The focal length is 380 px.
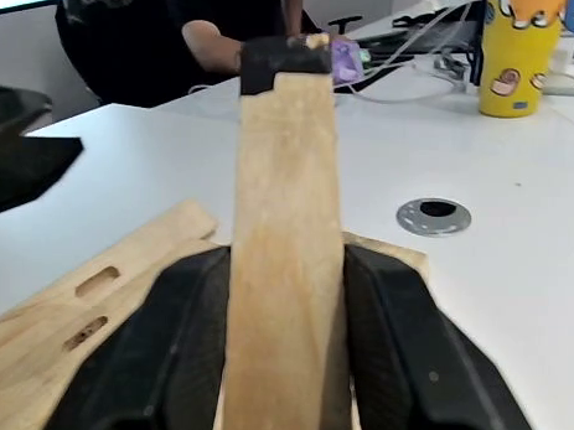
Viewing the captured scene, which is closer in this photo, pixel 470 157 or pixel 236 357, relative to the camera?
pixel 236 357

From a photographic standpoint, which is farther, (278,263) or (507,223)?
(507,223)

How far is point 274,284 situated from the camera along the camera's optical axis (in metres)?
0.09

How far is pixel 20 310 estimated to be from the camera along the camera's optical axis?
0.25 meters

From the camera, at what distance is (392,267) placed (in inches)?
2.95

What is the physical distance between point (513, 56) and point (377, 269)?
1.642ft

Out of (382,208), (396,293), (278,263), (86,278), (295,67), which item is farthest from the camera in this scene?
(382,208)

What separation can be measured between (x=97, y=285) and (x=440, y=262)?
25.7cm

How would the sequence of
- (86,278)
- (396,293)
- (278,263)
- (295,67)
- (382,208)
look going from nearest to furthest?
(396,293) < (278,263) < (295,67) < (86,278) < (382,208)

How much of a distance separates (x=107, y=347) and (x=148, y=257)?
0.824ft

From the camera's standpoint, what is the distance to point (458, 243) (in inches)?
11.62

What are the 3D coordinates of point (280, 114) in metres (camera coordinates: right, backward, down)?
(-0.002, -0.109, -0.028)

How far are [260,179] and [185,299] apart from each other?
0.142ft

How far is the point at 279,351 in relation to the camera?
0.08 m

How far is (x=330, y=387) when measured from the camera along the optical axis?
0.07 m

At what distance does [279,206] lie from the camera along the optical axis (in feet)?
0.31

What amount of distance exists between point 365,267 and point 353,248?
12mm

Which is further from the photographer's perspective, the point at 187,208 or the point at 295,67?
the point at 187,208

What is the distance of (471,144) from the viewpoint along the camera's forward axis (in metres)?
0.44

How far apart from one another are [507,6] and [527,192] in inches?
9.22

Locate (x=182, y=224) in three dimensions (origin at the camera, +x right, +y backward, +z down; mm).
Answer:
(-91, -324, 9)

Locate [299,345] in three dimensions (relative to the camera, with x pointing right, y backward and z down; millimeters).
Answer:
(3, -79, 28)

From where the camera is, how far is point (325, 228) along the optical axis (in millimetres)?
92
